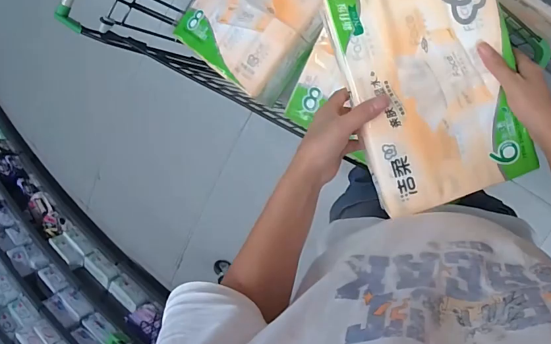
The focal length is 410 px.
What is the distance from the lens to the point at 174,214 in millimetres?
1776

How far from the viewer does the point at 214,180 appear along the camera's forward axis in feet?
5.537

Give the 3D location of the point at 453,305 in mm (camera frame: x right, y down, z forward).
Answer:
(129, 105, 276)

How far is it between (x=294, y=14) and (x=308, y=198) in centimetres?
36.8

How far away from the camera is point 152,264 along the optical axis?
6.262 ft

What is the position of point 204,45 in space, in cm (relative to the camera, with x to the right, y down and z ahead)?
(-14.7, -23.7, 75.7)

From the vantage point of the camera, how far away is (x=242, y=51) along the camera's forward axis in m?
0.717

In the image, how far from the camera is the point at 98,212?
1951mm

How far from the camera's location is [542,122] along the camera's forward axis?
1.179 ft

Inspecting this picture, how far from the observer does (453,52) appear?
1.333ft

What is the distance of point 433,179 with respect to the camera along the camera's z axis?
1.433 ft

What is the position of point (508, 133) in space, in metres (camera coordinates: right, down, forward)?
(0.268, -0.042, 0.413)

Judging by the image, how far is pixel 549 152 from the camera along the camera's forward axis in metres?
0.362
